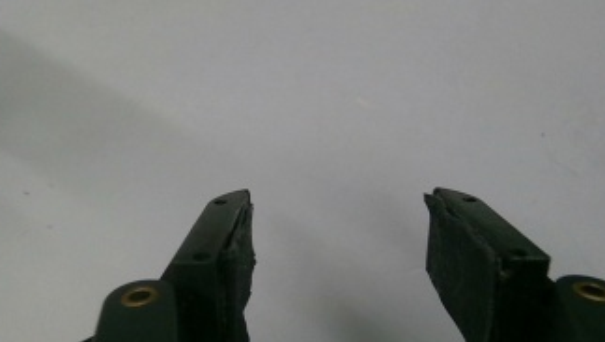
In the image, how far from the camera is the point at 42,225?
6.29 inches

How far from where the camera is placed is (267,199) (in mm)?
161

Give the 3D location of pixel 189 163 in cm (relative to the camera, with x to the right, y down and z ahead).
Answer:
(-4.8, -0.3, 17.3)

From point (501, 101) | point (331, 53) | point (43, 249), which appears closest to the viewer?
point (43, 249)

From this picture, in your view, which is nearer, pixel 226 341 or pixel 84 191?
pixel 226 341

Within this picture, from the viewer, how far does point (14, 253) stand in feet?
0.504

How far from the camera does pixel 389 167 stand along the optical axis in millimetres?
166

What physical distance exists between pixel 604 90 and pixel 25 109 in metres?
0.270

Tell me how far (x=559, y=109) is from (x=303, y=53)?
0.397 feet

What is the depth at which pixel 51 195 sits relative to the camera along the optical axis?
0.167m

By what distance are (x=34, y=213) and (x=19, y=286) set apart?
0.030m

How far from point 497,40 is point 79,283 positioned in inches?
8.55

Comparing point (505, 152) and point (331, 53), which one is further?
point (331, 53)

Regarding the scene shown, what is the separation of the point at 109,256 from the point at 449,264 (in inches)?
4.83

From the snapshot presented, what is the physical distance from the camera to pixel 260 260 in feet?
0.480

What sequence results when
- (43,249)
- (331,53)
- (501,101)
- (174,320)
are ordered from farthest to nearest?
(331,53)
(501,101)
(43,249)
(174,320)

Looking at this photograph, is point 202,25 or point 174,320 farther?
point 202,25

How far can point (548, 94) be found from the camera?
7.28 inches

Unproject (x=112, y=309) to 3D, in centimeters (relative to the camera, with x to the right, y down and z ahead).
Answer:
(-2.9, 2.2, 6.2)

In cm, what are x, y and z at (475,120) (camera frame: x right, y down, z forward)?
(7.6, -2.2, 17.8)

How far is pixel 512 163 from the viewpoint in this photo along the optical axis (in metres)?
0.165

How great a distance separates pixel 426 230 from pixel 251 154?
7.8 cm

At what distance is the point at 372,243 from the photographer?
0.485 feet
